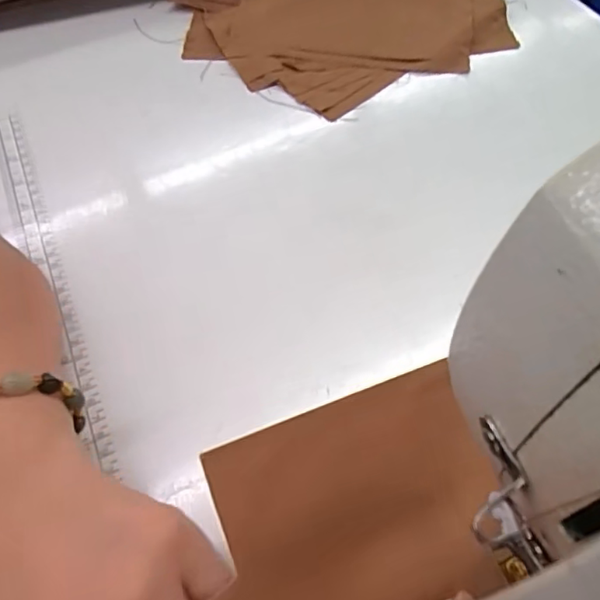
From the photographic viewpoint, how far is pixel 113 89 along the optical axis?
0.46 metres

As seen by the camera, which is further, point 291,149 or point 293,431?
point 291,149

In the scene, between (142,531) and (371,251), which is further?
(371,251)

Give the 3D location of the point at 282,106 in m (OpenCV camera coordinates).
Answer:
(-0.013, -0.154, 0.427)

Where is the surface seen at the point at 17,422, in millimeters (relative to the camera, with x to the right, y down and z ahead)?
(-114, 49, 241)

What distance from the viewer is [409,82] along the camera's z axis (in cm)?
43.2

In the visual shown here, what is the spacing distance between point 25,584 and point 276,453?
0.09 m

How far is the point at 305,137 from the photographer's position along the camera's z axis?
0.43 meters

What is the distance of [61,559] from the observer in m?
0.20

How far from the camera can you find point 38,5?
0.48 metres

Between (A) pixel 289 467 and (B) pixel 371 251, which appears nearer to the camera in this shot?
(A) pixel 289 467

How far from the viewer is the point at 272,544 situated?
0.737ft

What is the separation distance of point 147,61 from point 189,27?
0.05 metres

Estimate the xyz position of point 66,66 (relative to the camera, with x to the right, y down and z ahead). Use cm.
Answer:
(-19.7, -20.0, 47.4)

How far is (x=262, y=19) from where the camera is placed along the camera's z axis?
470 mm

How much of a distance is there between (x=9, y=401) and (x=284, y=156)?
273 millimetres

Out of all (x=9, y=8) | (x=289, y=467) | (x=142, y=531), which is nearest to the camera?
(x=142, y=531)

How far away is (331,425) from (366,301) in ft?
0.84

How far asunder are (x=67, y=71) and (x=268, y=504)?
0.41 metres

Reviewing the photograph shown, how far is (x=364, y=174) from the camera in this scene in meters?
0.44

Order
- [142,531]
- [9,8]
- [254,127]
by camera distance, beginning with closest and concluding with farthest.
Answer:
[142,531] → [254,127] → [9,8]

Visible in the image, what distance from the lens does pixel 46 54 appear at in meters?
0.48

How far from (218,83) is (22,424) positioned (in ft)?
1.02
